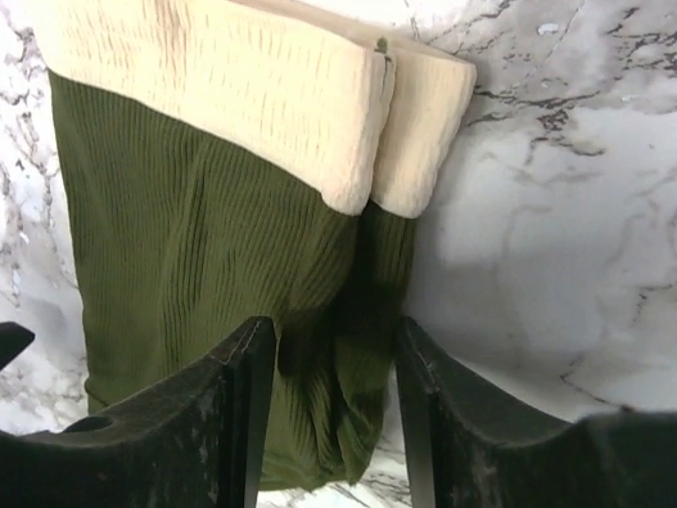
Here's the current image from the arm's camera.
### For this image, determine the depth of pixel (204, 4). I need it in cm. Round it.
12 cm

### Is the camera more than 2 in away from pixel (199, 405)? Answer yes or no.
Yes

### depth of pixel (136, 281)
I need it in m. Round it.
0.20 m

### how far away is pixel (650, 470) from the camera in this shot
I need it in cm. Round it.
3 cm

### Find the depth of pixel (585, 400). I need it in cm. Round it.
13 cm

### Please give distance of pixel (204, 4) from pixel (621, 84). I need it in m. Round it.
0.10 m

